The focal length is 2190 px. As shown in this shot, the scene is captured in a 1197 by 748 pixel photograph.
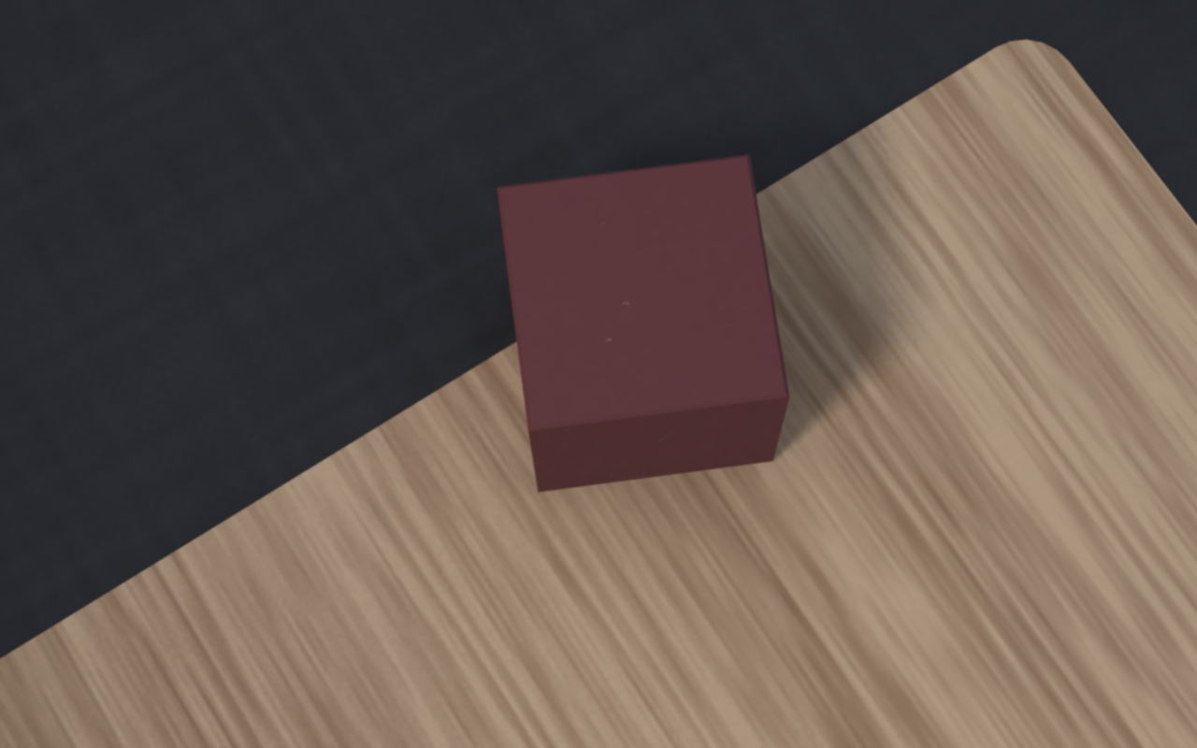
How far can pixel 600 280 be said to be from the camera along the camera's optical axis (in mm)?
344

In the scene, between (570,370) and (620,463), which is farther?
(620,463)

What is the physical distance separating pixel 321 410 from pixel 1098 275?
13.9 centimetres

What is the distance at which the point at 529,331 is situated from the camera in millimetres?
342

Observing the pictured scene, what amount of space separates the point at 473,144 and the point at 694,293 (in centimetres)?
7.1

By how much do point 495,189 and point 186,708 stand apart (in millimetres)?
106

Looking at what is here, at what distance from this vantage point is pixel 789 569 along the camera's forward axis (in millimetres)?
372

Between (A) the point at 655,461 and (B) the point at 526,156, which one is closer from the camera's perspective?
(A) the point at 655,461

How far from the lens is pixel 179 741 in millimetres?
364

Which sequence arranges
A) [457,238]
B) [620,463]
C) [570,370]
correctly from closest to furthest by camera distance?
1. [570,370]
2. [620,463]
3. [457,238]

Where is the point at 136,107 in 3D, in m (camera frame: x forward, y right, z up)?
(0.398, -0.084, 0.049)

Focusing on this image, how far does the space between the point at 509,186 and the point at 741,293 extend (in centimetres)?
4.1

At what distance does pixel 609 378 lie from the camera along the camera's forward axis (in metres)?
0.339

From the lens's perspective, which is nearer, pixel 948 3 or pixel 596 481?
pixel 596 481

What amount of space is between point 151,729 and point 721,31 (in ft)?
0.526

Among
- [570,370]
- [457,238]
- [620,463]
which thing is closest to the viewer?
[570,370]

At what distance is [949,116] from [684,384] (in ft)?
0.295

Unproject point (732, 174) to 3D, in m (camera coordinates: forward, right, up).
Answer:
(0.349, 0.021, 0.032)

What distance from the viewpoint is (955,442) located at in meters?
0.378

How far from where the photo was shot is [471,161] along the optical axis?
395mm

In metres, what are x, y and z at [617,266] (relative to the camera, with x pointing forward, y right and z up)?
(0.345, 0.003, 0.017)

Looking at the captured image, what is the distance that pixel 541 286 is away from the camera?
34.4 centimetres

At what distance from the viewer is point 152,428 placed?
0.381m
